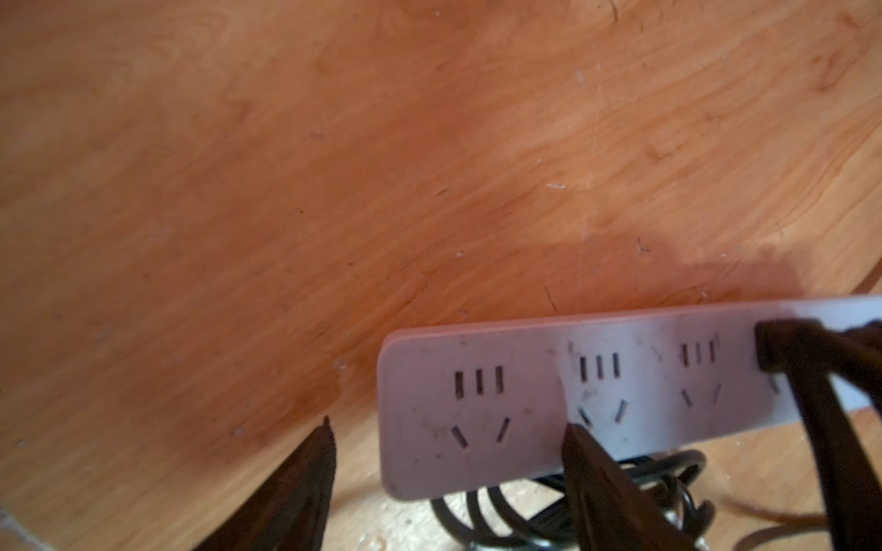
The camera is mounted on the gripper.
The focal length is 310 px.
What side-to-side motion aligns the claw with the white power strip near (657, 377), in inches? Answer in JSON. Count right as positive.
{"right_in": 2.7}
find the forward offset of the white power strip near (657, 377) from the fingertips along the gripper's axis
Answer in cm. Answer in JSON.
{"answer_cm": 1.3}
